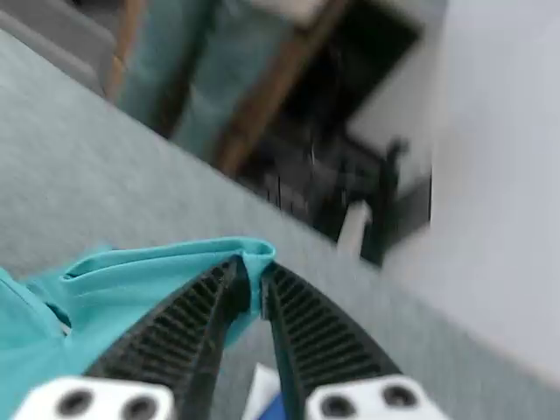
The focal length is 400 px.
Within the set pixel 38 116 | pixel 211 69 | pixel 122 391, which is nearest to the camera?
pixel 122 391

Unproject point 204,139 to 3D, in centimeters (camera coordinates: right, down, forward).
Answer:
(-20.6, -19.2, 115.2)

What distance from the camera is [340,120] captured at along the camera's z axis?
1.91m

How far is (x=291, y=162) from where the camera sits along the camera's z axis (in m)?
1.73

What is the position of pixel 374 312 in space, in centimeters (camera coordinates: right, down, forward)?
(12.5, 13.4, 49.8)

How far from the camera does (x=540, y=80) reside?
3.659 ft

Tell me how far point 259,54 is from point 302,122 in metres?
0.96

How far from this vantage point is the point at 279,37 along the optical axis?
94.2 cm

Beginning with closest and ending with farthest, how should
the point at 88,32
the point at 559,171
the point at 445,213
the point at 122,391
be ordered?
the point at 122,391 → the point at 559,171 → the point at 445,213 → the point at 88,32

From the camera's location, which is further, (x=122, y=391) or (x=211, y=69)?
(x=211, y=69)

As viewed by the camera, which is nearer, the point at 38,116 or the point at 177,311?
the point at 177,311

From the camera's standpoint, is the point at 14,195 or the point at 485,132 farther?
the point at 485,132

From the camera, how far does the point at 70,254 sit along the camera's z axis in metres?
0.39

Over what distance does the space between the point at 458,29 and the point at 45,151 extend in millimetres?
1635

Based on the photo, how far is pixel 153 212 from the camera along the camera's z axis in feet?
1.48

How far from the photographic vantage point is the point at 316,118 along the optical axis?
6.144 feet

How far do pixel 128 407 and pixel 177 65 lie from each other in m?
1.04

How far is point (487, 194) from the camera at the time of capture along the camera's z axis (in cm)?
105.7

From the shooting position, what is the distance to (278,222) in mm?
518

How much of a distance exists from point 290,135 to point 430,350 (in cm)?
141.8

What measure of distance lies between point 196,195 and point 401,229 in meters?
1.06

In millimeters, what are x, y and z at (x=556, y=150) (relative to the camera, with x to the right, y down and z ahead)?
(645, -127, 911)

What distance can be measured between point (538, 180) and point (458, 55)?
2.808ft
